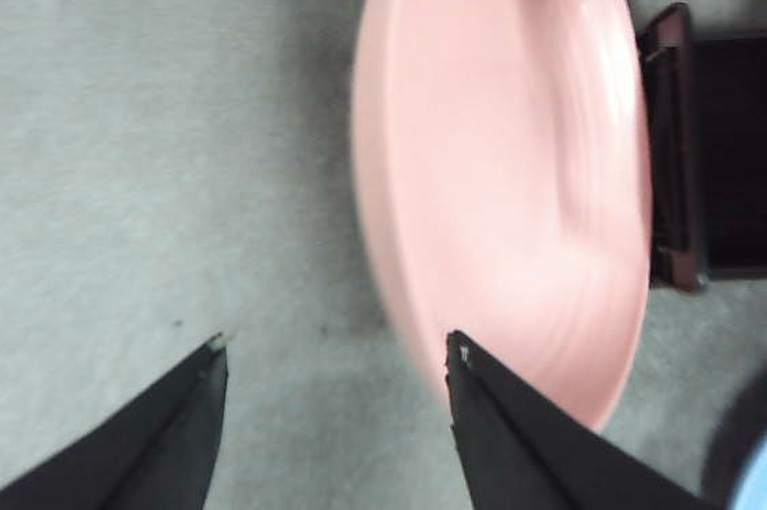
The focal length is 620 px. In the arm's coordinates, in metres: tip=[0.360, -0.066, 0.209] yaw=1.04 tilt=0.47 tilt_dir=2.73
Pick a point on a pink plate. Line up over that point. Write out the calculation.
Pink plate: pixel (502, 181)
Where the gripper would land: (364, 303)
Offset right in the picture ≈ 0.059 m
Offset up in the picture ≈ 0.053 m
Picture right, in the arm's axes = (cos(yaw), sin(yaw)) = (cos(1.04), sin(1.04)) = (0.506, 0.862)
Picture up, in the arm's axes = (-sin(yaw), cos(yaw)) = (-0.862, 0.506)
Move = offset right × picture right + offset up × picture up = 0.059 × (0.506, 0.862) + 0.053 × (-0.862, 0.506) = (-0.016, 0.078) m
Target = tip + move = (0.360, -0.066) + (-0.016, 0.078) = (0.344, 0.012) m
Length of the move = √((-0.016)² + 0.078²) = 0.080 m
Lined up before moving (within 0.02 m)? 0.080 ≥ 0.02, so no
